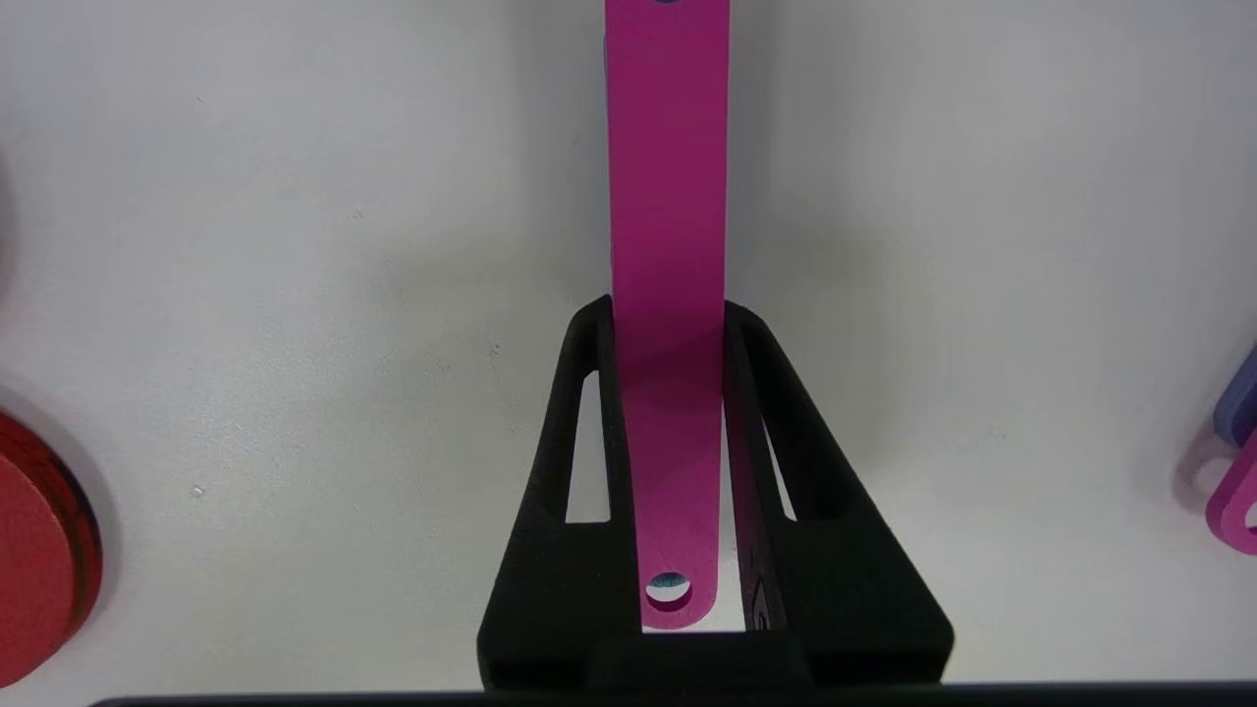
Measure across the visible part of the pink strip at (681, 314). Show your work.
Physical size ≈ 1.9 cm
Opposite edges: (614, 314), (723, 314)
Size in pixels = 723 − 614 = 109 px
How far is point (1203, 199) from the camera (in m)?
0.129
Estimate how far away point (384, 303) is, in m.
0.130
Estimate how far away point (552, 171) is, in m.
0.124
